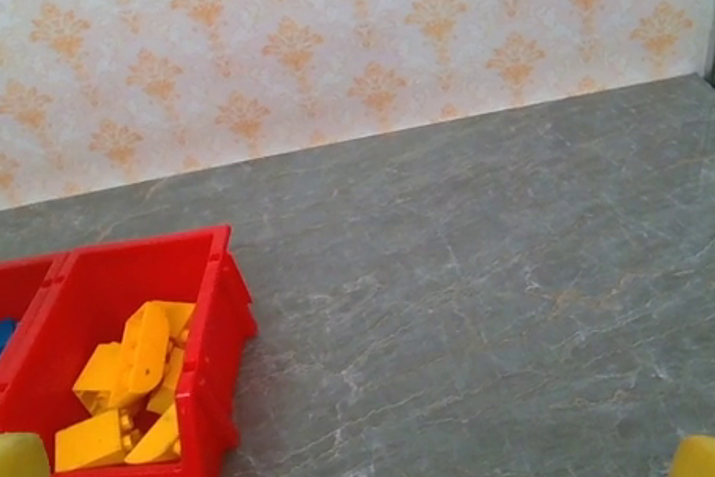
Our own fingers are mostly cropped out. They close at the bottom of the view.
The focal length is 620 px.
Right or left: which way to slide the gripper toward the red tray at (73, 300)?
left
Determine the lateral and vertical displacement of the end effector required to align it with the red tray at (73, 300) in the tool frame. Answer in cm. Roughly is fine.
left 19 / down 15
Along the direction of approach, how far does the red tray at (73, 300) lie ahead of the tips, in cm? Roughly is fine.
28
